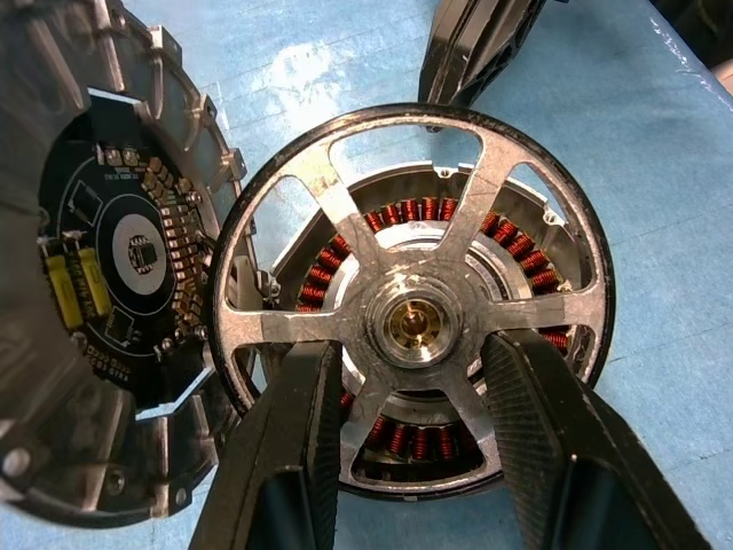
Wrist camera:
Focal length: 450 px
**Question:** depth of the spot at [115, 238]
**Answer:** 86 mm

**Question:** How far is the spot at [102, 103] from me, looking through this camera?
**Answer:** 83 mm

**Question:** I'd like the distance from the camera to the spot at [605, 330].
**Answer:** 90 mm

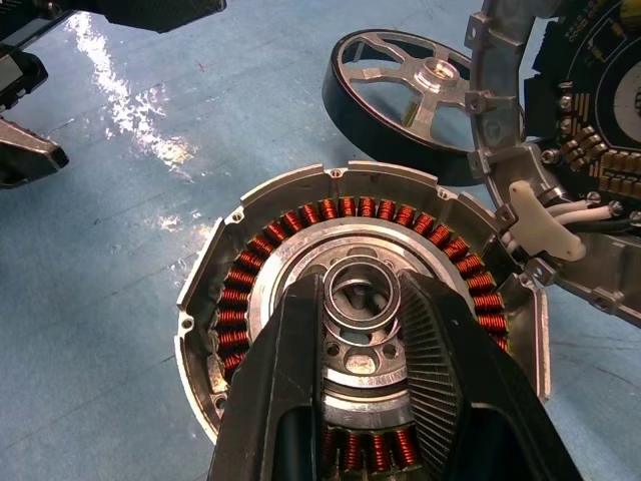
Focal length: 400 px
**Question:** depth of the spot at [293, 155]
**Answer:** 175 mm

**Question:** How far is the spot at [166, 245] from me, looking through this camera?
**Answer:** 151 mm

**Question:** I'd like the distance from the camera to the spot at [386, 362].
**Answer:** 95 mm

